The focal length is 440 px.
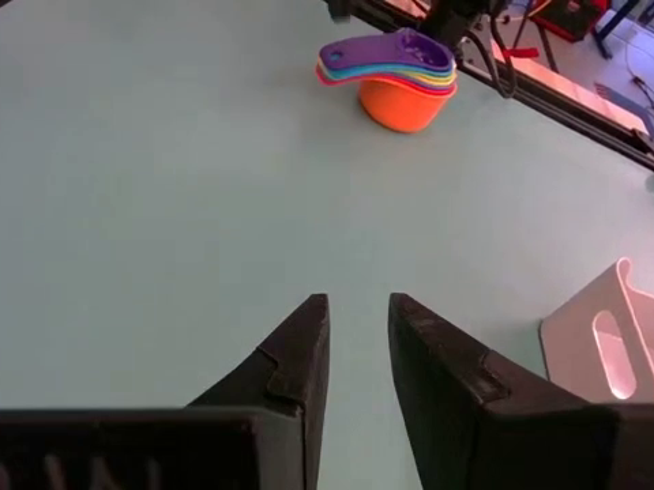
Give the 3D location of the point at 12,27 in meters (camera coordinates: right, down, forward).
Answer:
(-0.234, -0.162, 0.328)

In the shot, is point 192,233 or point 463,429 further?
point 192,233

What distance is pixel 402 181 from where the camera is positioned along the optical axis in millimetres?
397

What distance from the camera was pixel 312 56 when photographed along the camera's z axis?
0.458m

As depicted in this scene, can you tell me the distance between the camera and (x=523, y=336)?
1.141ft

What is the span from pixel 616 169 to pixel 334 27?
1.314ft

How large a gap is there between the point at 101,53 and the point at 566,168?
1.627 feet

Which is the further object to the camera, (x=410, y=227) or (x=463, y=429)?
(x=410, y=227)

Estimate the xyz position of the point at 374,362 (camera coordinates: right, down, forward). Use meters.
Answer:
(0.030, 0.075, 0.285)

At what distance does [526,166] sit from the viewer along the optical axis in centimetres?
49.1

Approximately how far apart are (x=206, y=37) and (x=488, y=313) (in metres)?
0.346

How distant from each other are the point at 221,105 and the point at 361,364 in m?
0.234

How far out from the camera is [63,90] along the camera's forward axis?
0.313 m

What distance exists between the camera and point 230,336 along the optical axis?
25.9cm

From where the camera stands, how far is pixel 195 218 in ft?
0.969

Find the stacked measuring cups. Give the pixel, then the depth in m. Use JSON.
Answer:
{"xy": [390, 75], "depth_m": 0.376}

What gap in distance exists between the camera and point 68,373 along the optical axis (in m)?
0.218

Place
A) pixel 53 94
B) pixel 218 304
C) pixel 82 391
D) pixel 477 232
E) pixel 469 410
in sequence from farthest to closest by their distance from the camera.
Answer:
pixel 477 232, pixel 53 94, pixel 218 304, pixel 82 391, pixel 469 410
